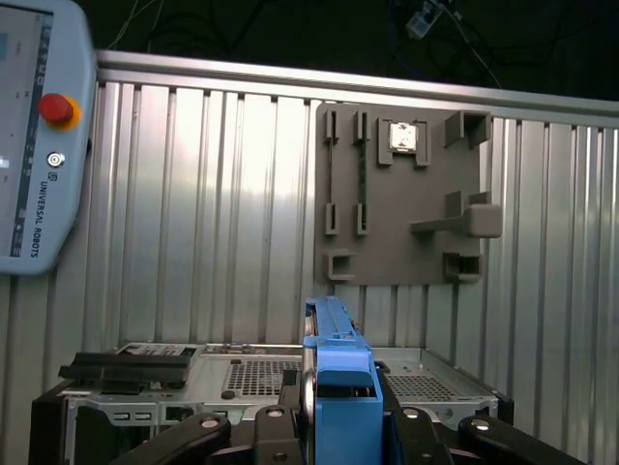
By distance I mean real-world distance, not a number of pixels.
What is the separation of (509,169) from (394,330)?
253 mm

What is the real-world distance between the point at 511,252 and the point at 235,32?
3.705 feet

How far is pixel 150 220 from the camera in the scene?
1.440ft

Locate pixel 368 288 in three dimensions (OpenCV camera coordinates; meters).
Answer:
(0.071, 0.062, 0.464)

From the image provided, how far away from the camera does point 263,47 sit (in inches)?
48.87

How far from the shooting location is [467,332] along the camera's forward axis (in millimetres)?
477

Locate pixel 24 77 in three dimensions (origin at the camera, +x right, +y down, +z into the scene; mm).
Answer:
(-298, -166, 396)

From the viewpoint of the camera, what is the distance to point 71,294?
0.429 m

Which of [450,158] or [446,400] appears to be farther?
[450,158]

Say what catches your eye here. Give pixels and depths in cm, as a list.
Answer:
- teach pendant [39, 135]: 39.3 cm
- grey fixture plate [400, 195]: 46.2 cm

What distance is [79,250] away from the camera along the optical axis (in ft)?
1.412

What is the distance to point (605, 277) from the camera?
49.7 centimetres

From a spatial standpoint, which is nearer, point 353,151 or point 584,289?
point 353,151

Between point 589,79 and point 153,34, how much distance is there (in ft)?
4.910

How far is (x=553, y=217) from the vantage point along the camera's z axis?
19.35 inches

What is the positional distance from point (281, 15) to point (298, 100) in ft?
3.186

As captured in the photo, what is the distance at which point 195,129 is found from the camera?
17.58 inches

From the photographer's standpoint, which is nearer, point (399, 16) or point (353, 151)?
point (353, 151)
